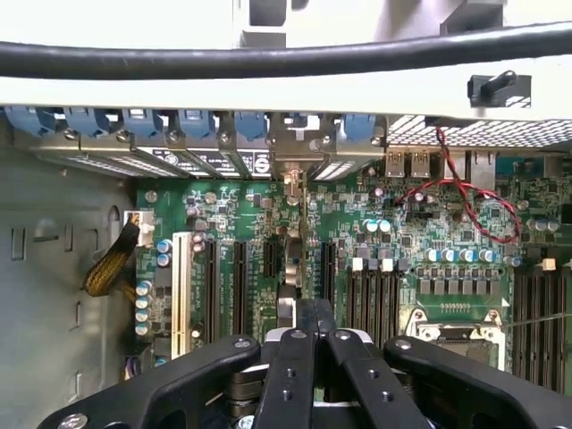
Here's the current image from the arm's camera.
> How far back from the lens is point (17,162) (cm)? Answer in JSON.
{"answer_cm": 14.2}
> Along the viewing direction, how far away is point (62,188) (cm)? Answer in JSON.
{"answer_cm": 17.5}
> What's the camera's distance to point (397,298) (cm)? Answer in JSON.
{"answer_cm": 25.1}
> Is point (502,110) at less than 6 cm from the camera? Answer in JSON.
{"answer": false}
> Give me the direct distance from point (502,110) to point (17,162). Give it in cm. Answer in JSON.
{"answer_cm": 17.8}
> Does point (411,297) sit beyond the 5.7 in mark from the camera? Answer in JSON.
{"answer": true}
